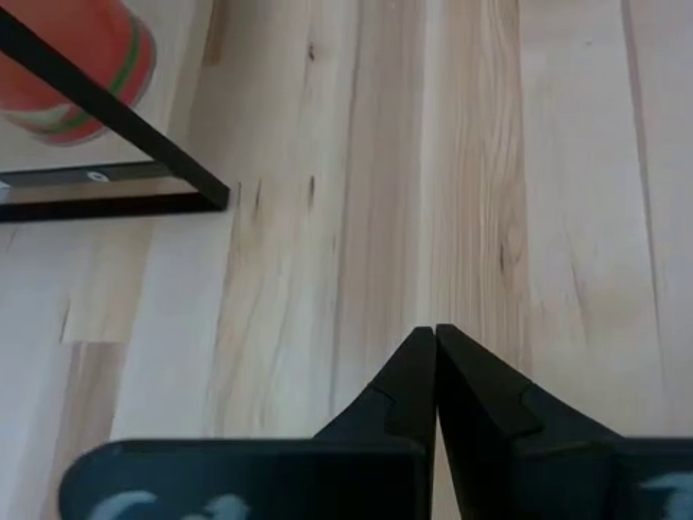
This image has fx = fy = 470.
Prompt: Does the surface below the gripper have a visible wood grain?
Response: Yes, wood grain is visible on the surface.

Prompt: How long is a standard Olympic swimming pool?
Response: A standard Olympic swimming pool is 50 metres long.

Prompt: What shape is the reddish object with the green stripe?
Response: It looks rounded, like a cylinder.

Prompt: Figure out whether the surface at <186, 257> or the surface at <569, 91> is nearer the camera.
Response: The surface at <569, 91>.

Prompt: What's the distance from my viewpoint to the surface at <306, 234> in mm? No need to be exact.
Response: Approximately 213 mm.

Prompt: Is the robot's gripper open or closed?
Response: The gripper is closed, with the tips of its fingers together.

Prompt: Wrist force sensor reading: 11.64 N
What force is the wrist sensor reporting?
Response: The wrist sensor is reporting 11.64 N.

